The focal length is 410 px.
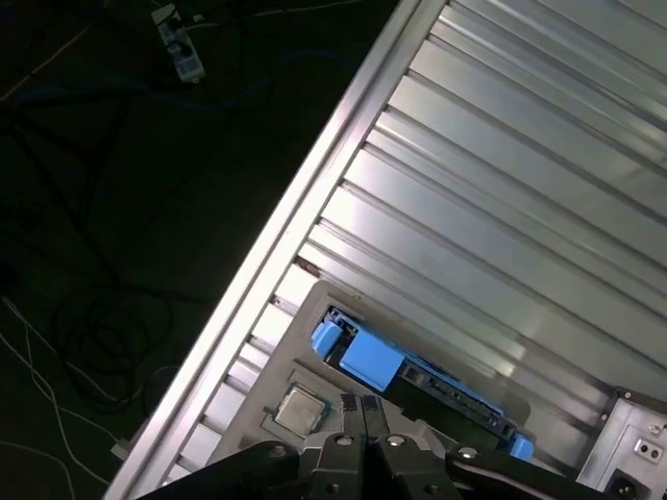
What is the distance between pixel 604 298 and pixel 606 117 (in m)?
0.17

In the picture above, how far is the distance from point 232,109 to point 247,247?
1.321ft

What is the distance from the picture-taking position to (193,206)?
46.22 inches

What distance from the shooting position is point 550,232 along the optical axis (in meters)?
0.37

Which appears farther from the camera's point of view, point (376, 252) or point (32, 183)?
point (32, 183)

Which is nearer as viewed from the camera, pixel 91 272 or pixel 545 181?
pixel 545 181

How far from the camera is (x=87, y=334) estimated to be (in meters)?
1.16

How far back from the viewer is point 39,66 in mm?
1169

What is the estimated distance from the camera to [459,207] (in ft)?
1.21

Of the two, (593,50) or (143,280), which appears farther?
(143,280)

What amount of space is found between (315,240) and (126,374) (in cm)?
103.8

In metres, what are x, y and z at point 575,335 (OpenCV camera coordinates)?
(0.216, 0.072, 0.364)

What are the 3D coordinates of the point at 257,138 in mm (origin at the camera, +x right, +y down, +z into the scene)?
(-218, -340, 1188)

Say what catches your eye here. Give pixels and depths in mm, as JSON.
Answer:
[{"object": "processor chip", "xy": [300, 407], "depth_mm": 336}, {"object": "disk", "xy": [366, 357], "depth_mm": 201}, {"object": "grey fixture plate", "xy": [273, 376], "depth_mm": 347}]

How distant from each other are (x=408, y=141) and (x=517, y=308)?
7.04 inches

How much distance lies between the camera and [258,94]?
119.6 cm

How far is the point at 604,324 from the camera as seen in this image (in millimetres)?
366

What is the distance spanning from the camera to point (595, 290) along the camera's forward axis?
1.205 ft
